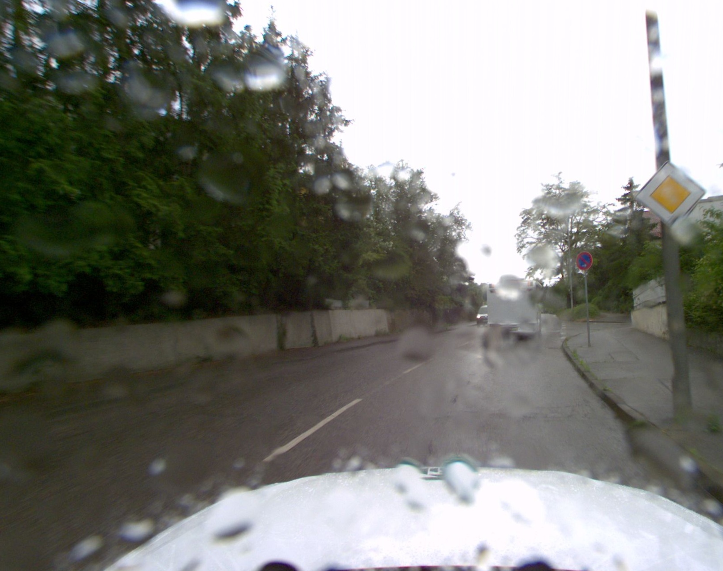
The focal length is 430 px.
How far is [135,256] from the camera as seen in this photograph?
9.97m

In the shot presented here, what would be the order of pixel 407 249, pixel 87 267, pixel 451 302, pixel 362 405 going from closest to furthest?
1. pixel 362 405
2. pixel 87 267
3. pixel 407 249
4. pixel 451 302

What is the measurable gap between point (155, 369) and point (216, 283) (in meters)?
2.48

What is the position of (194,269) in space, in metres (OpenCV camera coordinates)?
(-3.96, -0.35, 11.46)

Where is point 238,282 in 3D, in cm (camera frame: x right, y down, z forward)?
(-356, -6, 1382)

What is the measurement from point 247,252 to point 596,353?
9.81m

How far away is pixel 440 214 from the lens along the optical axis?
29.4m

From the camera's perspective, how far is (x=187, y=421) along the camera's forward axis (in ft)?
21.7

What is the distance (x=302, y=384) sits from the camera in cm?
928

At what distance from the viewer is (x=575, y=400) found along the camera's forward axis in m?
6.41

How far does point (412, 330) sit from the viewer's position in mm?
28083

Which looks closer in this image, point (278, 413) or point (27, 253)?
point (278, 413)

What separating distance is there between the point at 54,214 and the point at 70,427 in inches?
208

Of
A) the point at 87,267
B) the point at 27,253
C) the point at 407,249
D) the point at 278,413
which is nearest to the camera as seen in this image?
the point at 278,413

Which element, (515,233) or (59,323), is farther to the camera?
(515,233)

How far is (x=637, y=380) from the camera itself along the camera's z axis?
22.4 feet

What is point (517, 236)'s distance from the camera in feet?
166

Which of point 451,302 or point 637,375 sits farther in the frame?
point 451,302

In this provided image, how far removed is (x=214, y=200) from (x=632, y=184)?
12.1m

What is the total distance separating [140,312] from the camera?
11652 millimetres

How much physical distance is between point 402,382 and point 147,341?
21.2ft

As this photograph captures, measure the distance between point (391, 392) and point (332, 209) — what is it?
1193 cm

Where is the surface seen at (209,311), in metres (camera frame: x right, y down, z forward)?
(-4.46, 0.81, 14.05)
